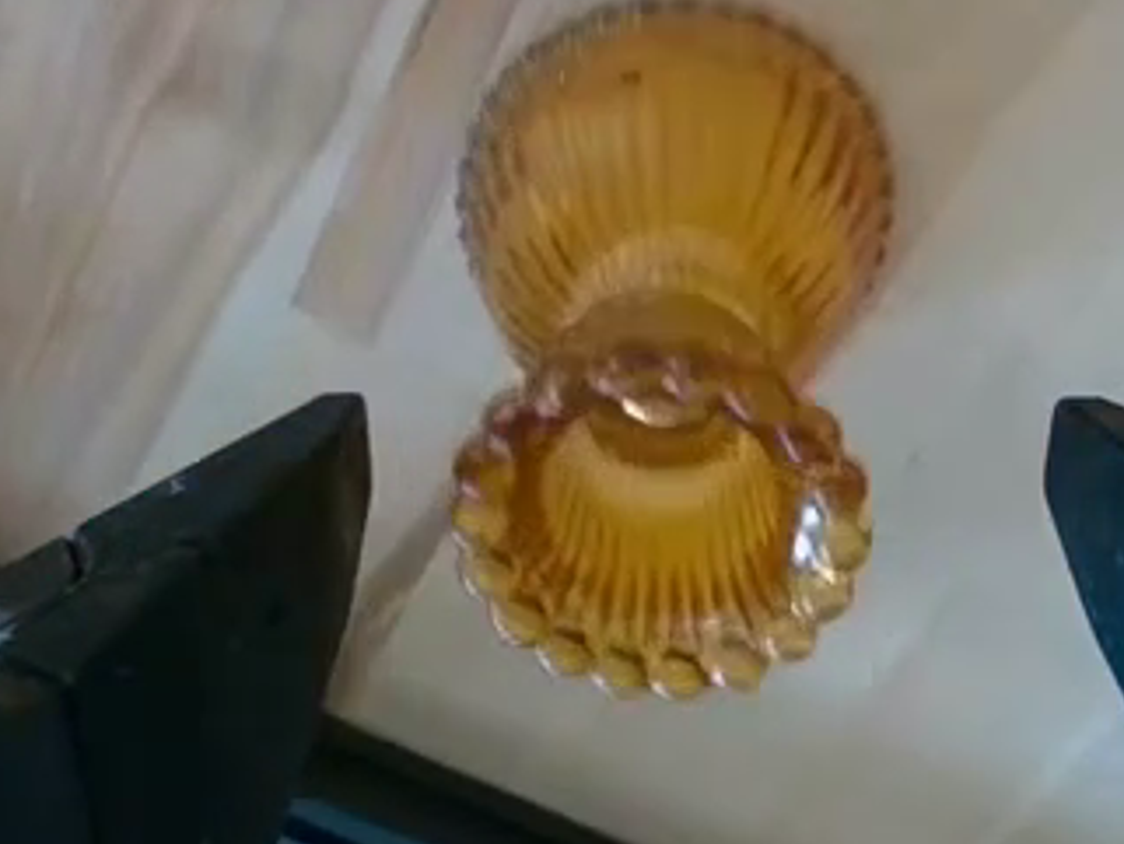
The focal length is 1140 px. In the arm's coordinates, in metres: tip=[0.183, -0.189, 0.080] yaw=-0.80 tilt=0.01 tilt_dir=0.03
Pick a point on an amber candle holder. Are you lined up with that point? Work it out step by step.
Amber candle holder: at (674, 169)
Where the gripper would land: (699, 426)
Error right in the image ≈ 0.000 m
Error up in the image ≈ 0.016 m
Image right, in the arm's axes = (cos(yaw), sin(yaw)) = (cos(-0.80), sin(-0.80)) = (0.697, -0.717)
Image up, in the arm's axes = (-sin(yaw), cos(yaw)) = (0.717, 0.697)
Move = error right × image right + error up × image up = 0.000 × (0.697, -0.717) + 0.016 × (0.717, 0.697) = (0.011, 0.011) m
New position = tip + move = (0.183, -0.189) + (0.011, 0.011) = (0.194, -0.178) m
Distance to move = √(0.011² + 0.011²) = 0.016 m
Lined up (within 0.02 m)? 0.016 < 0.02, so yes
